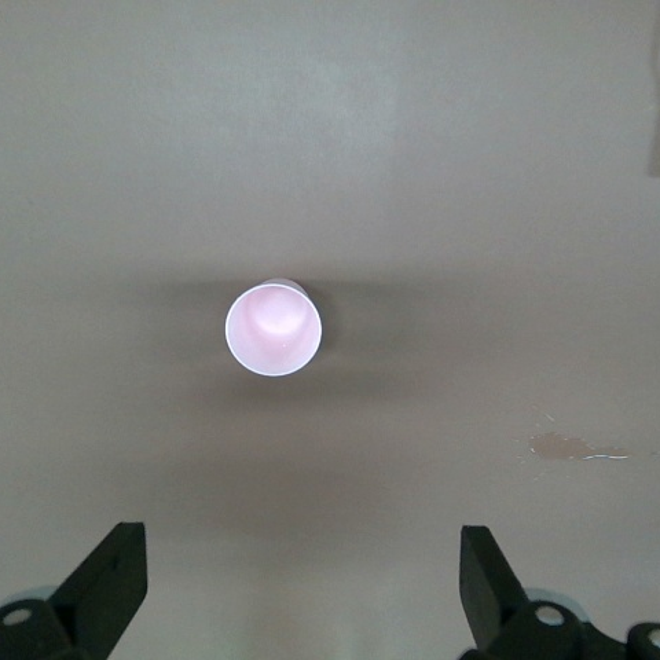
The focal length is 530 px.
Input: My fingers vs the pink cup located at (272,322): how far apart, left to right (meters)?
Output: 0.053 meters to the left, roughly.
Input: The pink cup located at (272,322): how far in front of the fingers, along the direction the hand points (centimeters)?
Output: About 34.2 centimeters along the axis.
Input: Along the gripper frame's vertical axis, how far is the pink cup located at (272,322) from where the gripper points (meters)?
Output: The gripper should go 0.045 meters up.
